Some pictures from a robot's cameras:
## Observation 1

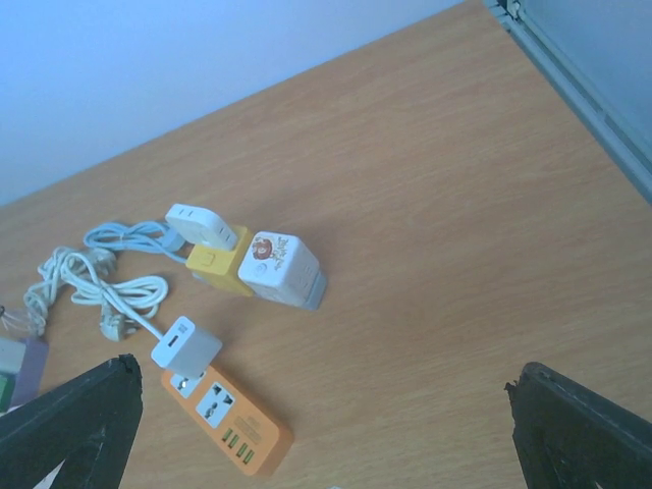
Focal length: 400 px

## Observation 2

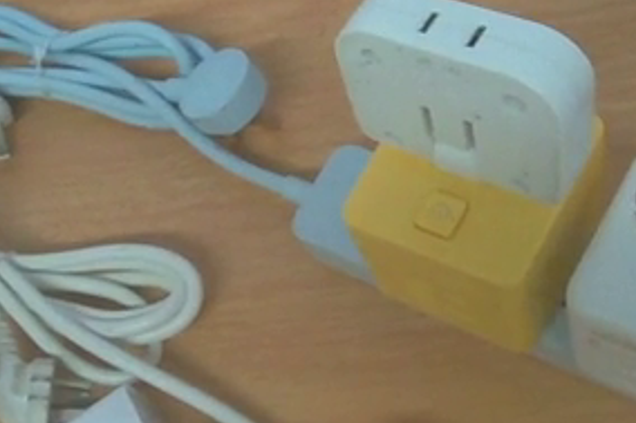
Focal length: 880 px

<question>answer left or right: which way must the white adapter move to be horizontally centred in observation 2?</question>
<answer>left</answer>
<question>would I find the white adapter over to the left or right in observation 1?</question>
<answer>left</answer>
